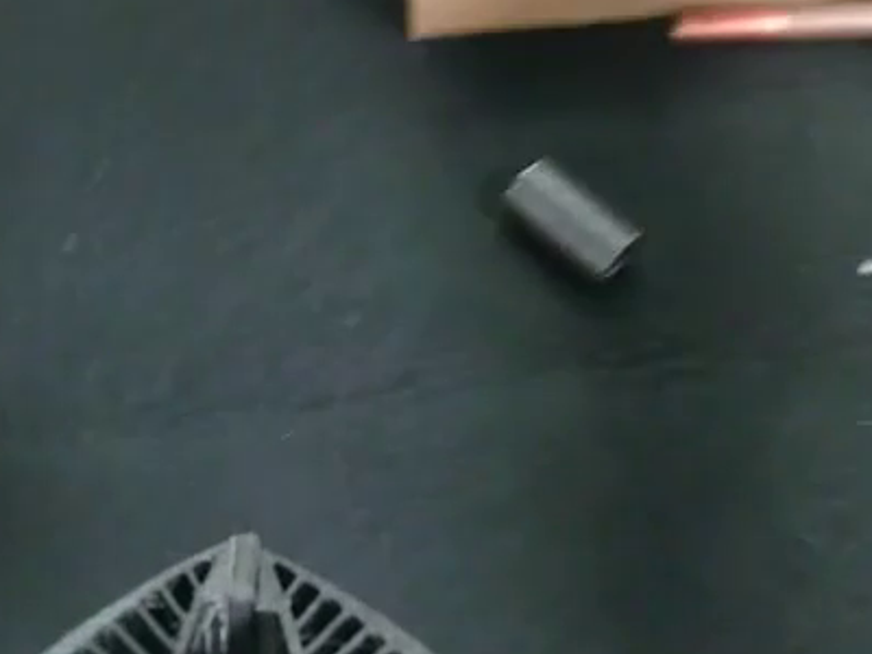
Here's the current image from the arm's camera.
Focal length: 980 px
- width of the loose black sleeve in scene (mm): 18
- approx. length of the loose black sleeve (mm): 37
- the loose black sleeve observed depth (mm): 255
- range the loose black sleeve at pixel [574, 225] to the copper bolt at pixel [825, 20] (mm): 96
